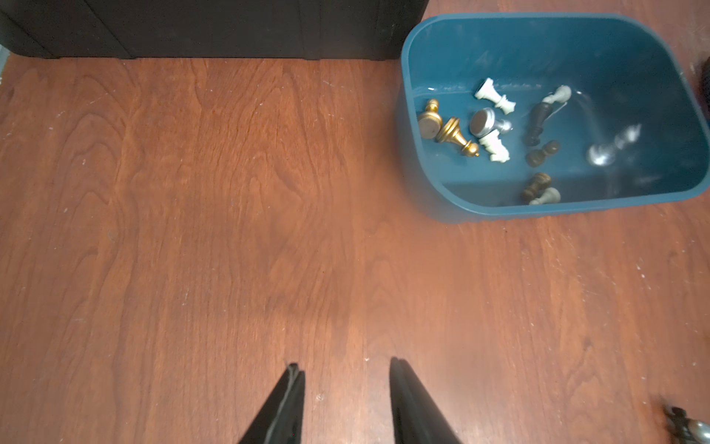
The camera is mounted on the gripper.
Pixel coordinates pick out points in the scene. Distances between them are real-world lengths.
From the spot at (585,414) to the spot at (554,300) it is 0.087 meters.
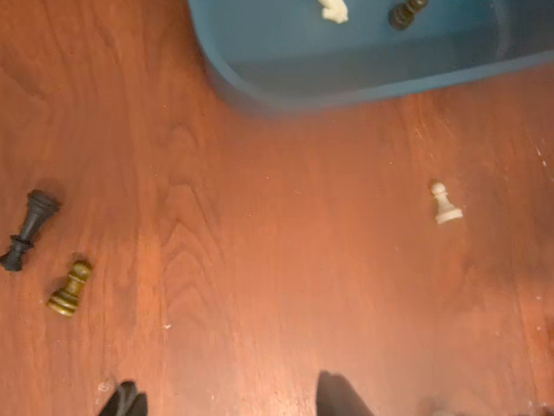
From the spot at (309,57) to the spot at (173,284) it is 0.161 meters.
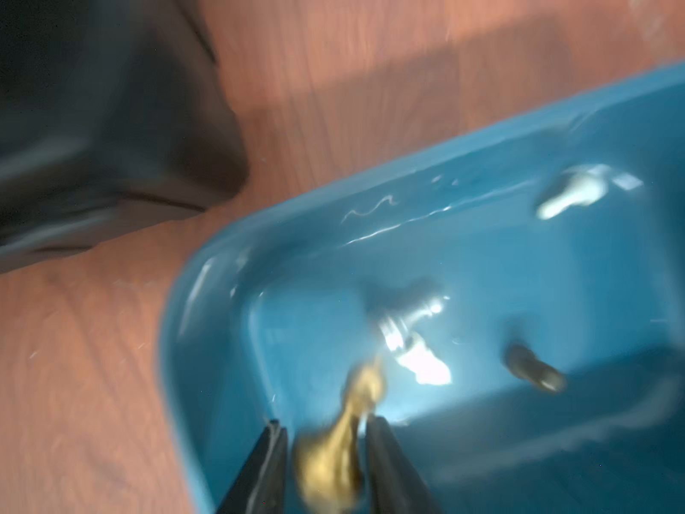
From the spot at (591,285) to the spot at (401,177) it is 0.133 meters.
